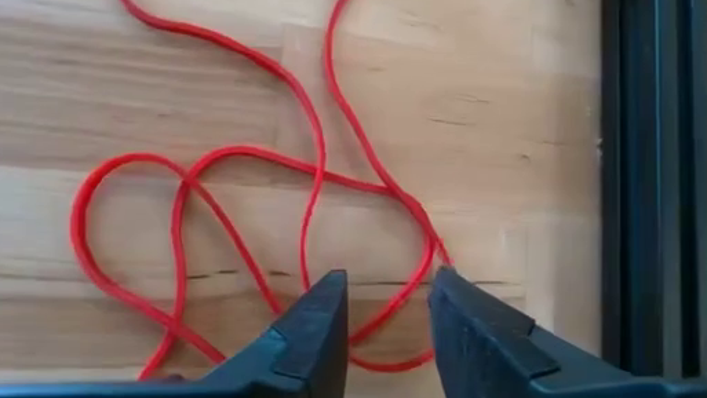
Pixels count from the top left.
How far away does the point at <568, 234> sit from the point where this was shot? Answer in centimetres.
13.3 centimetres
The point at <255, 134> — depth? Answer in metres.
0.112 metres
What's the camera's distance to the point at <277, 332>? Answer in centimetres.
7.0 centimetres
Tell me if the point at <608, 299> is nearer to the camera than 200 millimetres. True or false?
true
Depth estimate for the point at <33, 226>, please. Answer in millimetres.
97 millimetres
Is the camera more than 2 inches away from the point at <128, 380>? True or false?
true
